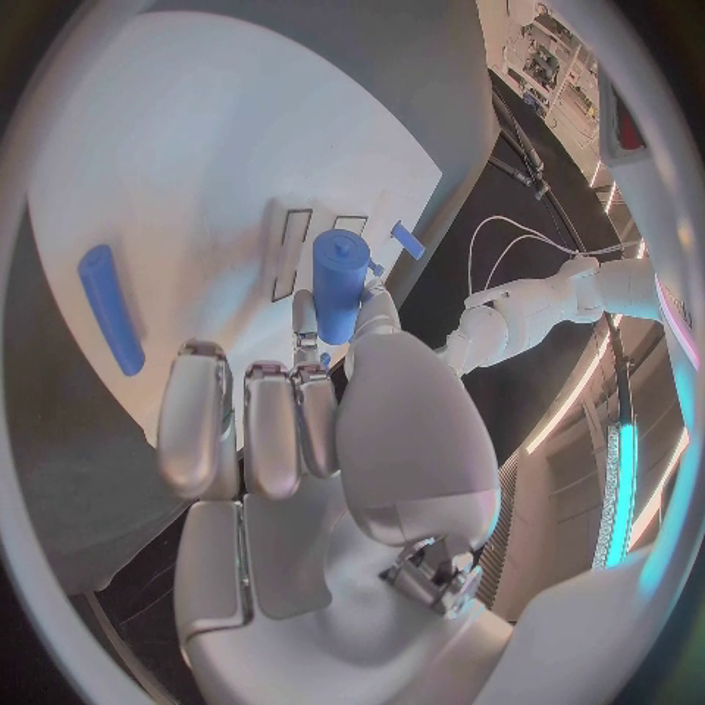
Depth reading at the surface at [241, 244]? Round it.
Roughly 0.09 m.
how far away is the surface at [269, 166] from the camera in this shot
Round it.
Roughly 0.07 m.
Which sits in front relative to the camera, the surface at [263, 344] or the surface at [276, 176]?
The surface at [276, 176].
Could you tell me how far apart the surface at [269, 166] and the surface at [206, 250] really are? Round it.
Roughly 0.04 m.
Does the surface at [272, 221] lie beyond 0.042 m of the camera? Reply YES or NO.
YES.
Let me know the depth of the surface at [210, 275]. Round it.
Roughly 0.09 m.
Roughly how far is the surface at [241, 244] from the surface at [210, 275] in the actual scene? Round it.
Roughly 0.02 m.
